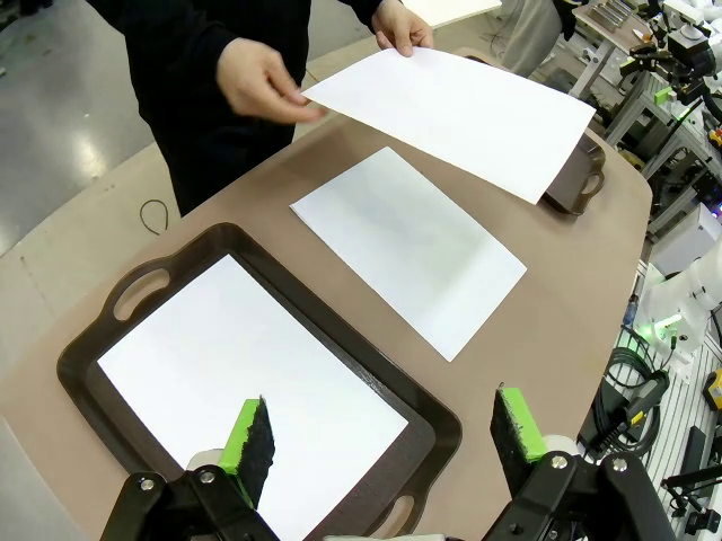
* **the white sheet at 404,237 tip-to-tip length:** 30 centimetres.
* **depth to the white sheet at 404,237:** 57 centimetres.
